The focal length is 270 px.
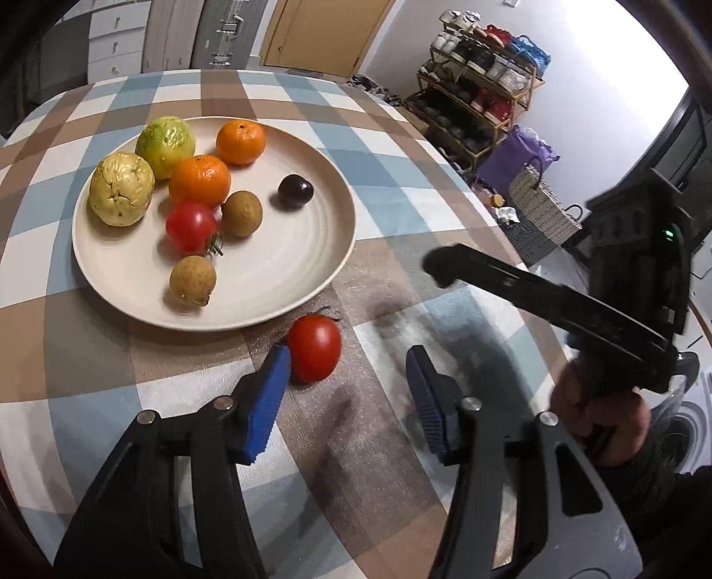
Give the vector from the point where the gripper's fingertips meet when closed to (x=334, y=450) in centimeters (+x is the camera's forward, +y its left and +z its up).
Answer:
(2.5, 0.9, -7.9)

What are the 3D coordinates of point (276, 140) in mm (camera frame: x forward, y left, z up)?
(277, 83, 158)

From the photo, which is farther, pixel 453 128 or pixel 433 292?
pixel 453 128

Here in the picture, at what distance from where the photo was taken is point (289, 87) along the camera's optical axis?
448mm

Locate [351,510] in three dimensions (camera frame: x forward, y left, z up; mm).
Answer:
(134, -1, -154)

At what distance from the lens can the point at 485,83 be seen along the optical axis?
1408 mm

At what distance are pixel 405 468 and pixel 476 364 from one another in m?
0.130

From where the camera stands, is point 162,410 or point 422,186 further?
point 422,186

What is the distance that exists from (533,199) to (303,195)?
51.17 inches

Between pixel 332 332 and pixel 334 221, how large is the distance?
0.396 feet

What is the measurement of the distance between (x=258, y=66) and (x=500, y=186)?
2502mm

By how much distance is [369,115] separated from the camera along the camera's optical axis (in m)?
0.499

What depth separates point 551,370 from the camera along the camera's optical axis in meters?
0.297

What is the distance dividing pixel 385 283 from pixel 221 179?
17.0cm

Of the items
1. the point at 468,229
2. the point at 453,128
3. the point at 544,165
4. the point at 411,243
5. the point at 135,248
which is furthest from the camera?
the point at 453,128

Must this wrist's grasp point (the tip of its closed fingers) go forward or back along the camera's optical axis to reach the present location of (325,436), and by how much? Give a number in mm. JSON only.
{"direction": "forward", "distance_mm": 29}

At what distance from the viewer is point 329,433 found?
0.531ft

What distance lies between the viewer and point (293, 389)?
17.0 cm

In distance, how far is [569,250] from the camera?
7.530 feet

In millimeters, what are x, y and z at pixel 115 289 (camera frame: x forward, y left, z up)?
(140, 165, -7)

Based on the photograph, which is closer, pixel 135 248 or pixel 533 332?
pixel 135 248

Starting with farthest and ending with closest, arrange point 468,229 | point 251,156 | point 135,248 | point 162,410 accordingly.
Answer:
1. point 468,229
2. point 251,156
3. point 135,248
4. point 162,410

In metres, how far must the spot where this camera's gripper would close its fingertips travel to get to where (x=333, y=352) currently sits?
0.036

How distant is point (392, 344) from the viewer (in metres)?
0.219

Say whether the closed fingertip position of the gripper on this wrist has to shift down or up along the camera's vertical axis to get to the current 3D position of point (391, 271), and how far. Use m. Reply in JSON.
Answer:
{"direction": "up", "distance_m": 0.042}

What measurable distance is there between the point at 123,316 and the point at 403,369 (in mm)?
219

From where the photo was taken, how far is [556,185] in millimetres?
1480
